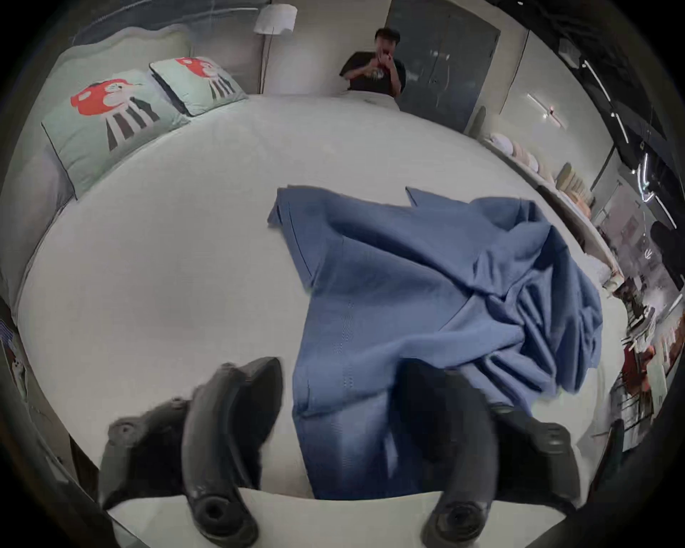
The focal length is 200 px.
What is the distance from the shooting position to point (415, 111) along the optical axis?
2.019 metres

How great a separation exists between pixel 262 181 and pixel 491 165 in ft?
2.581

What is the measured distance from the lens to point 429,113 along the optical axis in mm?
2013

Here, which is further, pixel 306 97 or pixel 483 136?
pixel 483 136

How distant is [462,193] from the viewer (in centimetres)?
28.4

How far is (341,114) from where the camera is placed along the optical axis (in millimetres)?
523

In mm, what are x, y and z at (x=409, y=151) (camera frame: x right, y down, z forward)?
(138, -253, 359)

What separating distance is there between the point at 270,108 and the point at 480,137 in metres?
2.864

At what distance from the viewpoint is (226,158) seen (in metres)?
0.235

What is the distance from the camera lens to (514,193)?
1.349 ft

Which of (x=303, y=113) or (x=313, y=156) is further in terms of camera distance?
(x=303, y=113)

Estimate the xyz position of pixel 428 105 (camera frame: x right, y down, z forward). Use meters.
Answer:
(1.133, -2.235, 1.918)

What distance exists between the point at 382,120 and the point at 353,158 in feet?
1.538

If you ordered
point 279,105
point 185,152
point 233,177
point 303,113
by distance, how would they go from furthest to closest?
point 279,105, point 303,113, point 185,152, point 233,177

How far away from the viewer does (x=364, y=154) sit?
29.6 cm

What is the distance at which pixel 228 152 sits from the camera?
248 millimetres

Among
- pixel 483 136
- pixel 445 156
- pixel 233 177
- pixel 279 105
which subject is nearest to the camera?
pixel 233 177

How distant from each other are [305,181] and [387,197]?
0.313 feet

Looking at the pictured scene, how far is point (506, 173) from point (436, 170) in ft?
1.928

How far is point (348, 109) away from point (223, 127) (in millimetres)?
508

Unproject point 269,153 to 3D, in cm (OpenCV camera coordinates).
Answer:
(-10.9, -17.8, 25.4)

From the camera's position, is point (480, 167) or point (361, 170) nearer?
point (361, 170)

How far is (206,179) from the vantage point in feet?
0.656
